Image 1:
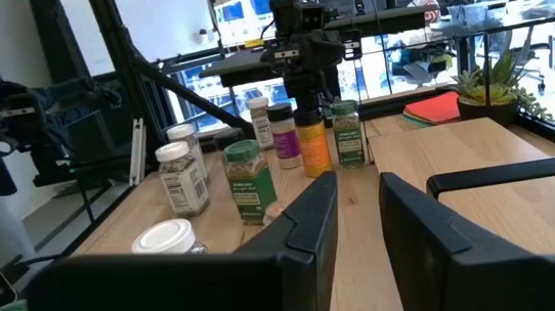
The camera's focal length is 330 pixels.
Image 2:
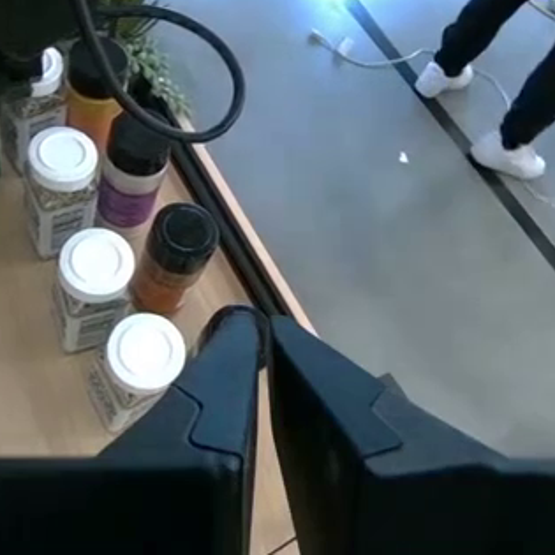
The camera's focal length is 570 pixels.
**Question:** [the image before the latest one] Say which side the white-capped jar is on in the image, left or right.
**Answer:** left

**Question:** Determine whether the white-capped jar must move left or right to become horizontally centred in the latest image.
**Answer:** right

